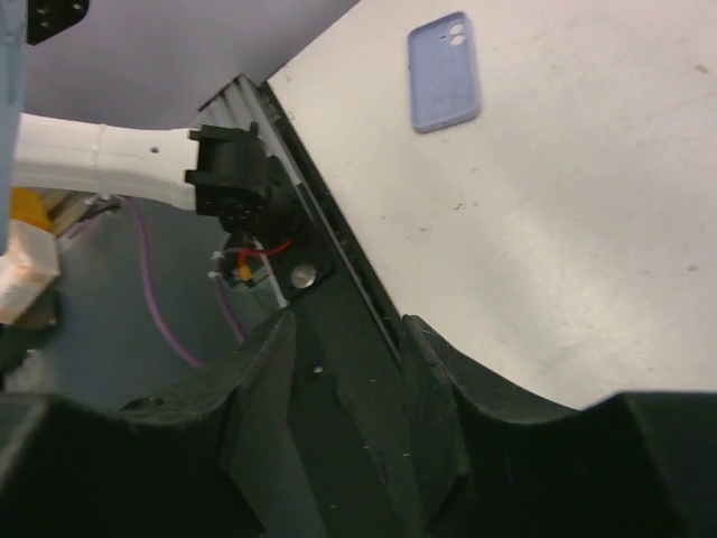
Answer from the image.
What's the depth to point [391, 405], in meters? 0.409 meters
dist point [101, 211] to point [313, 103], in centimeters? 37.7 centimeters
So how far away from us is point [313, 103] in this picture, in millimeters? 589 millimeters
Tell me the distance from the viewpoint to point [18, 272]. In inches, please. 26.5 inches
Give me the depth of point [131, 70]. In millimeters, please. 606 millimeters
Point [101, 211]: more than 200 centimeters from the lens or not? No
